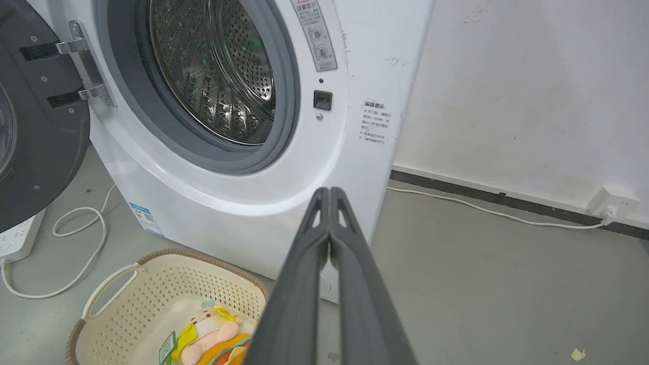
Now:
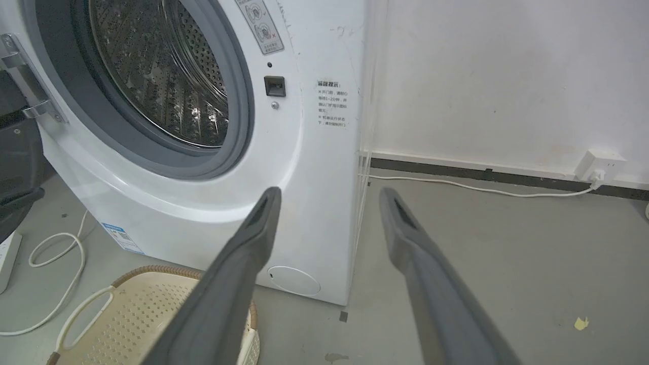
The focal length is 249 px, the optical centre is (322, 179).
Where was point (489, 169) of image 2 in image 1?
[502, 193]
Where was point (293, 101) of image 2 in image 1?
[337, 115]
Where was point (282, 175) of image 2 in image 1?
[313, 179]
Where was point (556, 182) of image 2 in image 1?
[568, 213]
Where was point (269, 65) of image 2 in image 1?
[321, 81]
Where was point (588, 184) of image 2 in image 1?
[599, 219]
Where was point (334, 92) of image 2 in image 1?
[379, 112]
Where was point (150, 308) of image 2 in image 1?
[167, 288]
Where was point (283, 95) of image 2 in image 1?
[328, 109]
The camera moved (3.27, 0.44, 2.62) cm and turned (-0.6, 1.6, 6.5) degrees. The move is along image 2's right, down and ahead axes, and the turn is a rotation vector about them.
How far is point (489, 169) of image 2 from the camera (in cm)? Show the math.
In image 1: (502, 193)
Lens distortion: small
Corrected for the turn = (502, 193) rotated by (0.6, -1.6, -6.5) degrees = (492, 170)
Disparity in x = 492 - 489 = 3 px, too small to triangulate
Depth by eye ≈ 78.7 cm
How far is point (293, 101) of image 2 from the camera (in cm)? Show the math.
In image 1: (337, 115)
Lens distortion: small
Corrected for the turn = (337, 115) rotated by (0.6, -1.6, -6.5) degrees = (323, 111)
Disparity in x = 323 - 293 = 30 px
Pixels from centre = 323 - 322 = 1 px
Depth = (focal length × move right - pixels from centre × move ahead) / disparity = (249 × 3.27 - 1 × 2.62) / 30 = (814.23 - 2.62) / 30 = 811.61 / 30 = 27.1 cm
